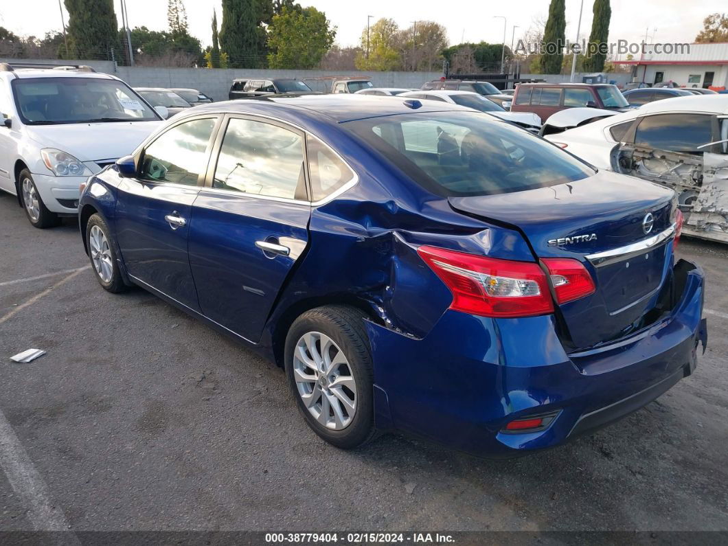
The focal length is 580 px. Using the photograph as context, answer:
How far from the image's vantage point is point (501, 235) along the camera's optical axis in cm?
222

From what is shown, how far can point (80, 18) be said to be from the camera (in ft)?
119

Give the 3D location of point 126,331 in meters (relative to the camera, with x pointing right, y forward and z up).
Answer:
(-1.81, 4.39, -0.45)

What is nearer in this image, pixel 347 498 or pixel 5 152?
pixel 347 498

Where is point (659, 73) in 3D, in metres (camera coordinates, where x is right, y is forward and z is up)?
(28.55, 55.53, 19.30)

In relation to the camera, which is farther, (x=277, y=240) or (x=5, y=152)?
(x=5, y=152)

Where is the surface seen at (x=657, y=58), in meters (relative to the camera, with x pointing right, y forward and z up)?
(27.92, 54.69, 20.44)

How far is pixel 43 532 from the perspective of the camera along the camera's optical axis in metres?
2.42

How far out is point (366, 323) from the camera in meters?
2.57

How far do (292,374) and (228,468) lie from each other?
0.56 metres

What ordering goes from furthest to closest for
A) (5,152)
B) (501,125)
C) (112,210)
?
(5,152)
(112,210)
(501,125)

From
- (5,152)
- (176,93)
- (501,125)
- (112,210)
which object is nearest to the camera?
(501,125)

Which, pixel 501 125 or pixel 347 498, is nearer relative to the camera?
pixel 347 498

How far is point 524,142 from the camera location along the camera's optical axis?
3402 mm

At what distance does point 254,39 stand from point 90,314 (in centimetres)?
3916

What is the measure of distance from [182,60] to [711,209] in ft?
145

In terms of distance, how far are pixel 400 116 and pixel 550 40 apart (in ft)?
178

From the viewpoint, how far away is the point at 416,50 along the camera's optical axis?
57.4m

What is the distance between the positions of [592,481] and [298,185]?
2.04 meters

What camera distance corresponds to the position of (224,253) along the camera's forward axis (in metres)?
3.29

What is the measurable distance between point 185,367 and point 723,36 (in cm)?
8833

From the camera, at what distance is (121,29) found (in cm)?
4269

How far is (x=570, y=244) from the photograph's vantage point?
227 centimetres
